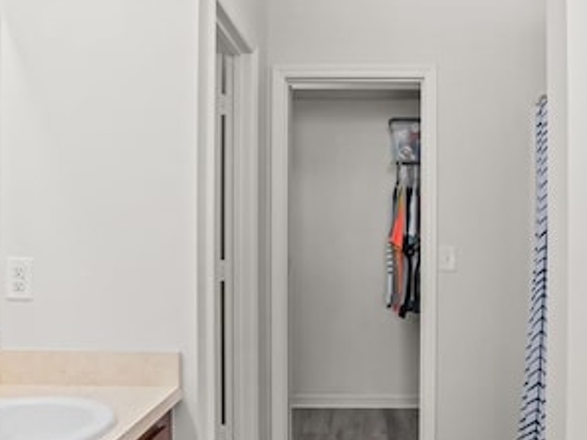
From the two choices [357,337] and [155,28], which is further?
[357,337]

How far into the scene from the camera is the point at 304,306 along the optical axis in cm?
486

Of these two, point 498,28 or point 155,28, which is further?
point 498,28

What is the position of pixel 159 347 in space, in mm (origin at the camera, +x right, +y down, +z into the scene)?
(-392, 383, 2114)

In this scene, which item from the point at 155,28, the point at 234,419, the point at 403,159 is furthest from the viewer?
the point at 403,159

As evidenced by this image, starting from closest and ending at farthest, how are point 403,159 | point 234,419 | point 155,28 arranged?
point 155,28 → point 234,419 → point 403,159

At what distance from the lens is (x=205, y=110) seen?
2174 millimetres

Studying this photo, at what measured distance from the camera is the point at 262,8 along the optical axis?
11.1 ft

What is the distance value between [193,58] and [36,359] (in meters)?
1.01

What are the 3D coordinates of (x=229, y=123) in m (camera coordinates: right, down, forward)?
(-0.28, -0.43, 3.14)

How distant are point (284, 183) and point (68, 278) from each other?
61.3 inches

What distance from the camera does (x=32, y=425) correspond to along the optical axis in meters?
1.88

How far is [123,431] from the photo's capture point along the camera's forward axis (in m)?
1.67

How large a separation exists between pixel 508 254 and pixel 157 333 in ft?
6.53

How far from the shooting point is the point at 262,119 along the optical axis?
3412 millimetres

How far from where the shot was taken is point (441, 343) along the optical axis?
11.2 feet

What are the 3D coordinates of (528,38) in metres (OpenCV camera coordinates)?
(1.20, -0.92, 3.43)

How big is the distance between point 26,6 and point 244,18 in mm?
931

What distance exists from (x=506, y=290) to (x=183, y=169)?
199 centimetres

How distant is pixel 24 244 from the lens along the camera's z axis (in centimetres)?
217

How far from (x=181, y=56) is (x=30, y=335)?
37.4 inches

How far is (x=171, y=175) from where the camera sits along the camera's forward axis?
2105 mm

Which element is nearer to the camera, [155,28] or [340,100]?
[155,28]
